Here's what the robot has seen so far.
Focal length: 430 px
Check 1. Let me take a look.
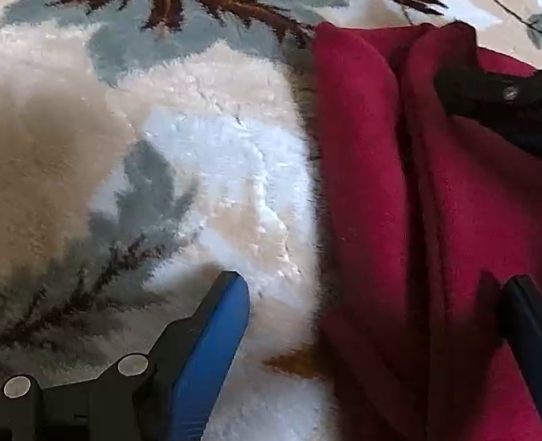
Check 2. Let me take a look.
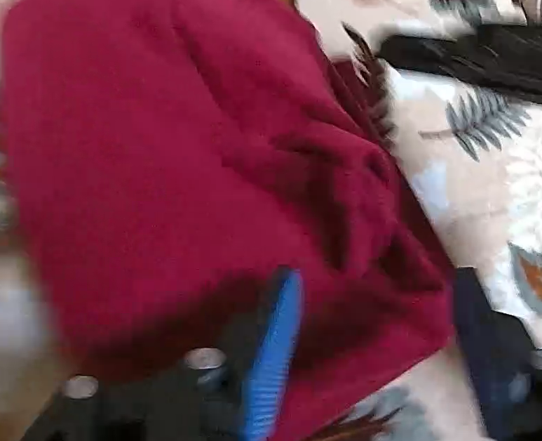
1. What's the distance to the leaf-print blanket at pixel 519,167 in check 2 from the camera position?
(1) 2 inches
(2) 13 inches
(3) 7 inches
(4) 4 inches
2
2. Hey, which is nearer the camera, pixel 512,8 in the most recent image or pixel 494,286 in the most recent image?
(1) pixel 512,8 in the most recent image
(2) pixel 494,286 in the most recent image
2
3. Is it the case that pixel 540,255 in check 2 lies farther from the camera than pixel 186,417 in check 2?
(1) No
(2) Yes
2
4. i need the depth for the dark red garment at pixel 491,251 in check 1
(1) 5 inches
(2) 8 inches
1
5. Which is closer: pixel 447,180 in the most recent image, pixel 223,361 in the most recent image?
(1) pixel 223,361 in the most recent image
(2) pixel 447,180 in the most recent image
1
